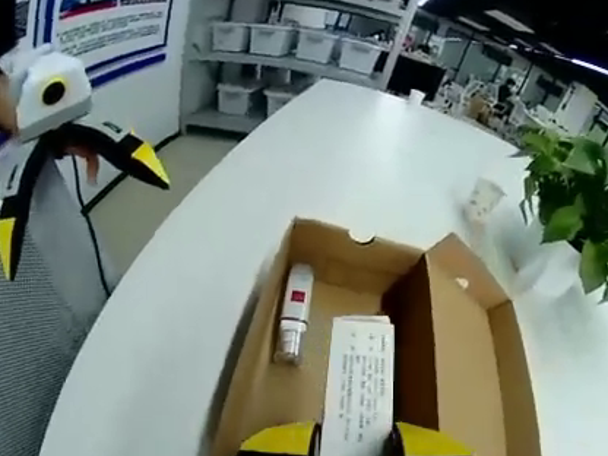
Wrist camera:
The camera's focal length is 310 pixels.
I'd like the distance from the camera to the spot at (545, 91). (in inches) 172.9 inches.
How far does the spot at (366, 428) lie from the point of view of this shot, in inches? 3.7 inches.
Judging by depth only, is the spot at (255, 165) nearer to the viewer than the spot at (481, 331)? No.
